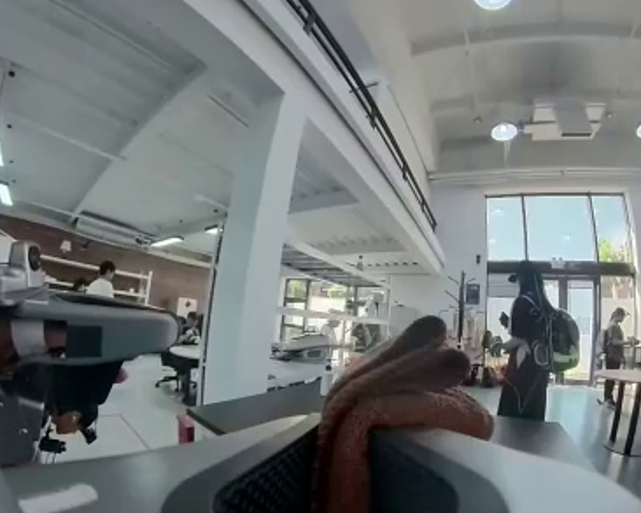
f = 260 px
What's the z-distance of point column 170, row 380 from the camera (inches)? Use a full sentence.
In this image, the depth of point column 170, row 380 is roughly 152.4 inches.
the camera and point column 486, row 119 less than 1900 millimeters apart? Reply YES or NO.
NO
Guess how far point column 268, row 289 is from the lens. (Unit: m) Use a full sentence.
Seen from the camera, point column 268, row 289 lies at a depth of 1.297 meters.
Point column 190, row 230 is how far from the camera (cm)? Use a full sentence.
The distance from the camera to point column 190, row 230 is 443.2 centimeters.
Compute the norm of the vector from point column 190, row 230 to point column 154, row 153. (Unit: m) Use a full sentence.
The direct distance between point column 190, row 230 and point column 154, row 153 works out to 2.015 meters.
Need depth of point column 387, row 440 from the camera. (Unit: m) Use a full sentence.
Point column 387, row 440 sits 0.073 meters from the camera.
